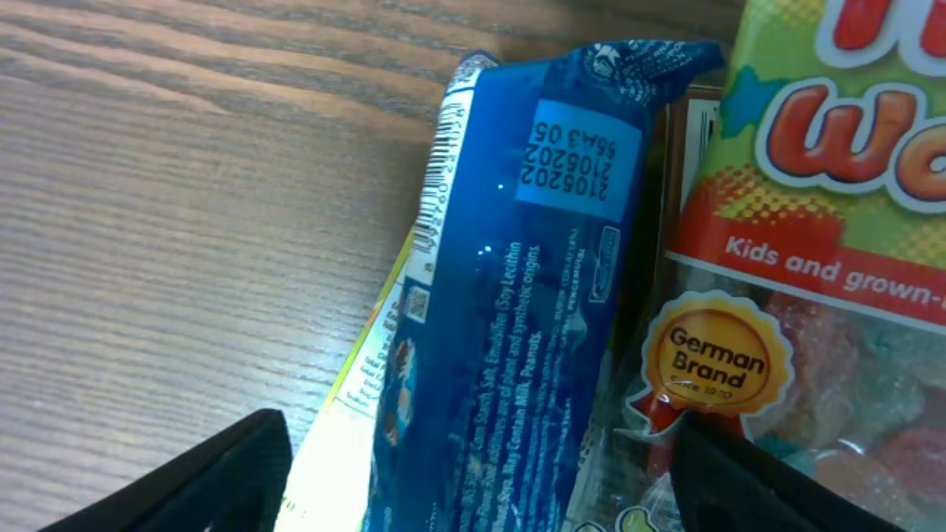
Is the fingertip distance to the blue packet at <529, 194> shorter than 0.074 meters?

yep

